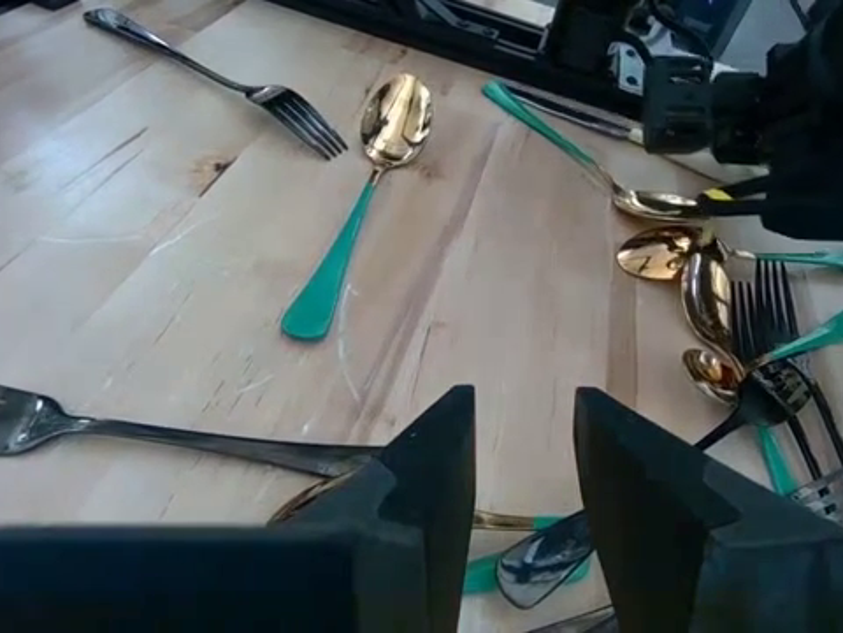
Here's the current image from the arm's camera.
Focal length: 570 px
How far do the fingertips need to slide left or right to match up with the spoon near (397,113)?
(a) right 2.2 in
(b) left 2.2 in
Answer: (b) left 2.2 in
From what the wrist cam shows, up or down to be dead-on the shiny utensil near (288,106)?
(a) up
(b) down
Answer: (a) up
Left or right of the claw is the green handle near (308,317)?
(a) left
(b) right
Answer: (a) left
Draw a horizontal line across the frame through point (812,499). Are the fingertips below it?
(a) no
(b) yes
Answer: (a) no
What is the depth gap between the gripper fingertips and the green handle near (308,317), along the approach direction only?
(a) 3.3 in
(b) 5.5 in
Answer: (b) 5.5 in
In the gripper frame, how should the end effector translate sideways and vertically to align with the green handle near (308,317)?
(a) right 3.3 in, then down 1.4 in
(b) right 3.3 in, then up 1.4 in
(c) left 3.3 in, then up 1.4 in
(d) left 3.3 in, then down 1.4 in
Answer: (d) left 3.3 in, then down 1.4 in
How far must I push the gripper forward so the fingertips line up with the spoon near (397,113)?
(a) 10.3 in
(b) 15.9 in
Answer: (a) 10.3 in
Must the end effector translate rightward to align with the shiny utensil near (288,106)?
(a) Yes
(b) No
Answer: (b) No
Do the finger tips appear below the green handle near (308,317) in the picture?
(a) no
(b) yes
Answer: (b) yes
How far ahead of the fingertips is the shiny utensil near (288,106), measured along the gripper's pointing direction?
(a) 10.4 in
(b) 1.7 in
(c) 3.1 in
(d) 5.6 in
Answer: (a) 10.4 in
